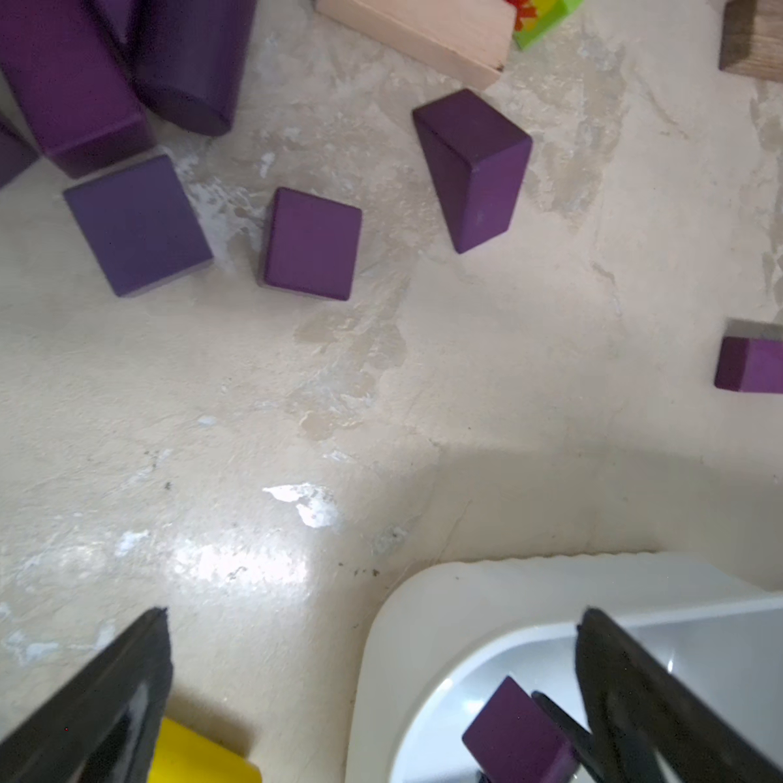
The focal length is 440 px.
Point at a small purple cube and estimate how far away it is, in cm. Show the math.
Pixel: (133, 210)
Endpoints: (91, 247), (189, 203)
Span in pixels = √((189 - 91)² + (247 - 203)²) = 107 px
Physical span ≈ 3.0 cm
Distance from the camera = focal length × physical span / span in pixels = 440 × 3.0 / 107 = 12.3 cm
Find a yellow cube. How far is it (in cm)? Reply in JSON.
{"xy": [190, 752], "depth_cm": 16.8}
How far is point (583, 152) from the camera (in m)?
0.208
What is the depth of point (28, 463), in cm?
15.2
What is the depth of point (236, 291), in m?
0.167
